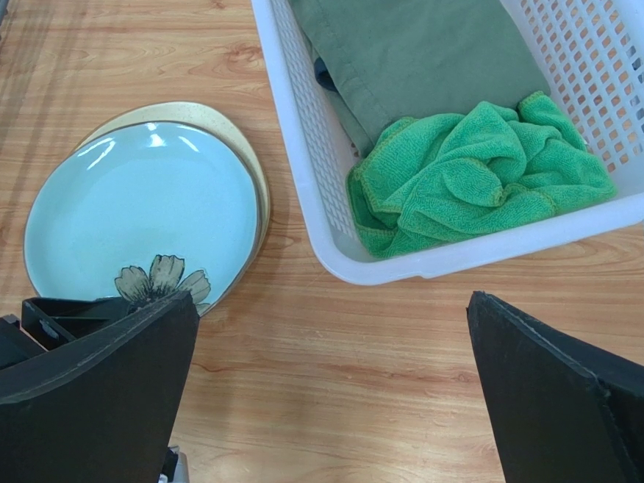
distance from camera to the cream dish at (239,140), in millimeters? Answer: Estimated at 421 millimeters.
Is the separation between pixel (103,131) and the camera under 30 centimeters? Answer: nope
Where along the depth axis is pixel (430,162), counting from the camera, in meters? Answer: That's 0.355 meters.
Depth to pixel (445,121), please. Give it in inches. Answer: Its depth is about 14.5 inches.
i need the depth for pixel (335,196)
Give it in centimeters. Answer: Depth: 35.9 centimeters.
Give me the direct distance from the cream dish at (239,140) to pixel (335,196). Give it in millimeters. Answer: Approximately 117 millimeters.
